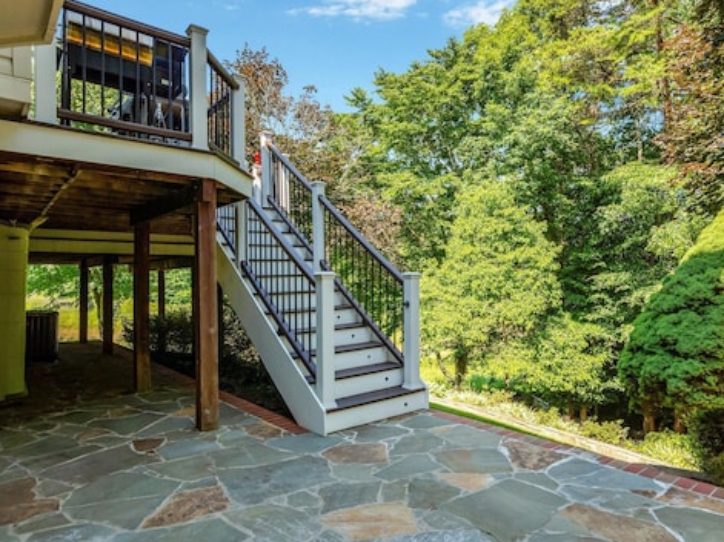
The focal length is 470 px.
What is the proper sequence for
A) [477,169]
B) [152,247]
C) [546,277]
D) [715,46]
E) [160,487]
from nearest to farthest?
[160,487] < [715,46] < [152,247] < [546,277] < [477,169]

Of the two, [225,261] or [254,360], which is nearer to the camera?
[225,261]

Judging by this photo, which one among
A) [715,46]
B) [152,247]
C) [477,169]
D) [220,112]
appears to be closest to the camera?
[220,112]

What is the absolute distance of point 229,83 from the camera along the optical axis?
502 centimetres

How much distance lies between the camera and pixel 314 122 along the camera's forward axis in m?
11.5

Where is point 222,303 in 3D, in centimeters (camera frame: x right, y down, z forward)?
(-249, 58, 861)

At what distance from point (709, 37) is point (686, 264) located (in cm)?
340

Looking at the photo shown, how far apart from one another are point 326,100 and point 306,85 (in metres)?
0.59

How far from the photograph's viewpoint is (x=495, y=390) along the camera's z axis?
487 inches

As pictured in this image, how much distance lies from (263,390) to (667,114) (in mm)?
11523

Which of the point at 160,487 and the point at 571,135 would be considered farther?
the point at 571,135

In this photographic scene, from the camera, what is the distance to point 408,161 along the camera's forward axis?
15793 mm

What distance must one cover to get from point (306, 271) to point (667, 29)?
1225cm

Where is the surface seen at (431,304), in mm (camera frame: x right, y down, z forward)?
(1812, 867, 11981)

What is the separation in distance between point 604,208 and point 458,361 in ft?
18.5

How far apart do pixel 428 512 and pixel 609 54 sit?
546 inches

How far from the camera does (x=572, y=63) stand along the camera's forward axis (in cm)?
1293

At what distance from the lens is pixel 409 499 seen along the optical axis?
2.99 m

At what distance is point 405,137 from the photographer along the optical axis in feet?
50.6

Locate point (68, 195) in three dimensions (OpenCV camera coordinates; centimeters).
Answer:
(-306, -79, 511)

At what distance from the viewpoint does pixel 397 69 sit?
53.4 feet

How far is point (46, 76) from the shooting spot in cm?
357

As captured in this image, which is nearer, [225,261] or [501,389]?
[225,261]
